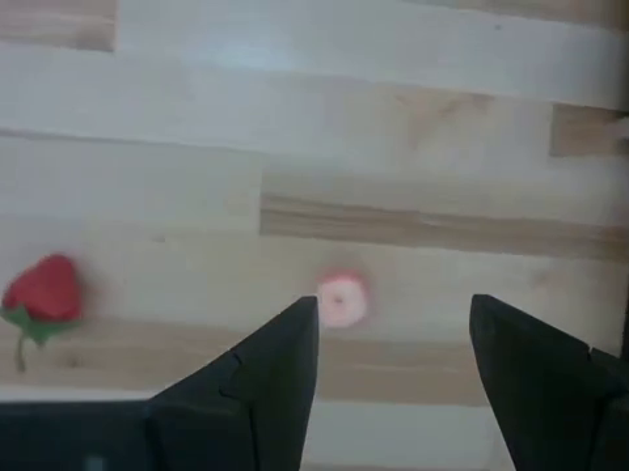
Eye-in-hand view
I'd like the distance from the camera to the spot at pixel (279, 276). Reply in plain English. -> The camera sees the spot at pixel (279, 276) at a depth of 0.234 m.
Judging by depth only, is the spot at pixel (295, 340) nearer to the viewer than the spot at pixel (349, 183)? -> Yes
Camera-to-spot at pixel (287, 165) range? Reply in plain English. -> The camera is separated from the spot at pixel (287, 165) by 0.230 m.
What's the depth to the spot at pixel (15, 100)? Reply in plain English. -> In this image, the depth of the spot at pixel (15, 100) is roughly 0.230 m.
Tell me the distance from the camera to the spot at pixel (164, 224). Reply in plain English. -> From the lens, the spot at pixel (164, 224) is about 0.233 m away.
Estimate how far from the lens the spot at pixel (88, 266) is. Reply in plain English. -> The z-distance from the camera to the spot at pixel (88, 266) is 0.235 m.
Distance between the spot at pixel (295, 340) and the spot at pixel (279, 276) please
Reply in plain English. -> In the real scene, the spot at pixel (295, 340) and the spot at pixel (279, 276) are separated by 0.155 m, point to point.
